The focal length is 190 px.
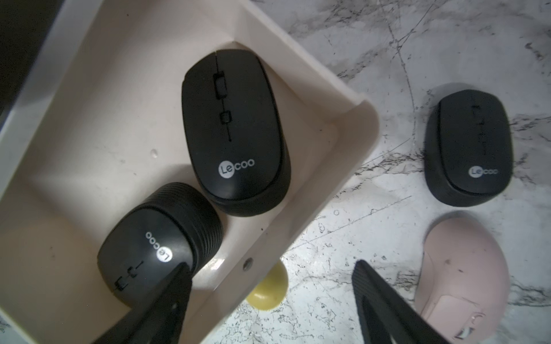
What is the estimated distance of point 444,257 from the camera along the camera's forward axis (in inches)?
6.85

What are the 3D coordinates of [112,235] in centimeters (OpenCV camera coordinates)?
(-10.0, 4.1, 12.3)

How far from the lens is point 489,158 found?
6.39 inches

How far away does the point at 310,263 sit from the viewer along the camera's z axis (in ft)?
0.690

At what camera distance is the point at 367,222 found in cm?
20.1

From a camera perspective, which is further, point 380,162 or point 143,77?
point 380,162

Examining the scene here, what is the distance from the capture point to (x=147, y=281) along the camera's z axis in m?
0.122

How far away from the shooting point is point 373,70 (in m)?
0.194

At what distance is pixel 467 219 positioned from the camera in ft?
0.604

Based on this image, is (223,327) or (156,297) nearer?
(156,297)

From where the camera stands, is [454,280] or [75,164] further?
[454,280]

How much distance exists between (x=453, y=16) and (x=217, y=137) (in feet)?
0.818

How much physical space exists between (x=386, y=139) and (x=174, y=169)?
7.77 inches

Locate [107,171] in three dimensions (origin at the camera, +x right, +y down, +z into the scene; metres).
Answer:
(-0.116, 0.003, 0.139)

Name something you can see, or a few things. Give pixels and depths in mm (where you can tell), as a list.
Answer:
- white drawer (351, 125)
- pink mouse (452, 267): 168 mm

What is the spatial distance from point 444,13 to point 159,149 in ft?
0.924

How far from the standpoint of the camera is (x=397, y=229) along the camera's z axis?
0.198m

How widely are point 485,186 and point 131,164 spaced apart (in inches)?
11.12
